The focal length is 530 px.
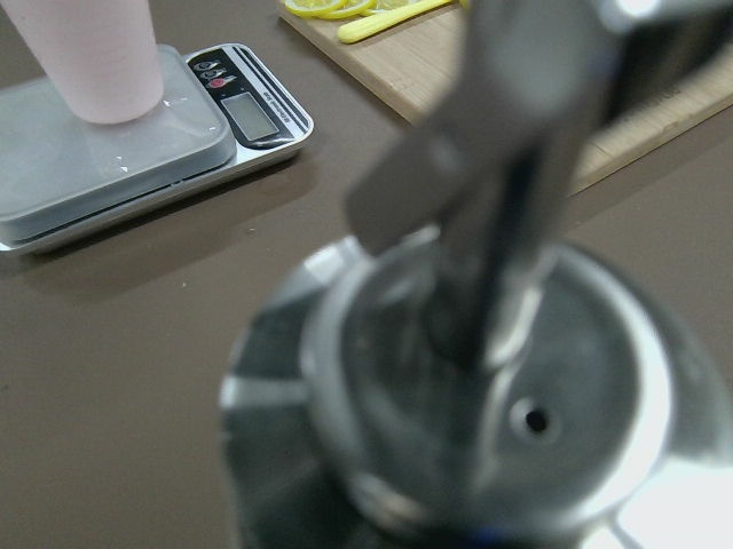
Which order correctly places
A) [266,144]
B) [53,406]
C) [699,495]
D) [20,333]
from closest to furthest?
[699,495] → [53,406] → [20,333] → [266,144]

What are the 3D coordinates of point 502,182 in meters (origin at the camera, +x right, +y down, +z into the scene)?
(0.018, -0.012, 0.070)

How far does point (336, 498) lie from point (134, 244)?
26.4cm

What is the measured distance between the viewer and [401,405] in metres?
0.10

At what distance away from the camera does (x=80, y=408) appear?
0.819 feet

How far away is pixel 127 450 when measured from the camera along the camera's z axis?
0.24m

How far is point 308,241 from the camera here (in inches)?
12.25

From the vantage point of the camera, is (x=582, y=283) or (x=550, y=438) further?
(x=582, y=283)

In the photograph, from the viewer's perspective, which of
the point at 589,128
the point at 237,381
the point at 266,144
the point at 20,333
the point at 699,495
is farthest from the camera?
the point at 266,144

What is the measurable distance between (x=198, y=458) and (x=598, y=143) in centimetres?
28.9

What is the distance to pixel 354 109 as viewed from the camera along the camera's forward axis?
391 mm

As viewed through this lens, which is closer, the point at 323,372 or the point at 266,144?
the point at 323,372

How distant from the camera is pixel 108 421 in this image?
24.5 centimetres

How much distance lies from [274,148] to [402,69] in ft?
0.41

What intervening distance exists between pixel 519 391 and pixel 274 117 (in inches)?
11.73

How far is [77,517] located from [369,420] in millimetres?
186

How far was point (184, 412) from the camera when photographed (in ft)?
0.81

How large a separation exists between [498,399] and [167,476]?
181mm

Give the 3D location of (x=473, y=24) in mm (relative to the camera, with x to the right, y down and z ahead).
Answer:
(13, -31, 66)

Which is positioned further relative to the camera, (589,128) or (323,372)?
(323,372)

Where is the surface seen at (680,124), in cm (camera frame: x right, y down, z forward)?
(20.3, -9.7, 34.3)

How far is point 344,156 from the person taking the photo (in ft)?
1.17

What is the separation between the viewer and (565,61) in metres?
0.06
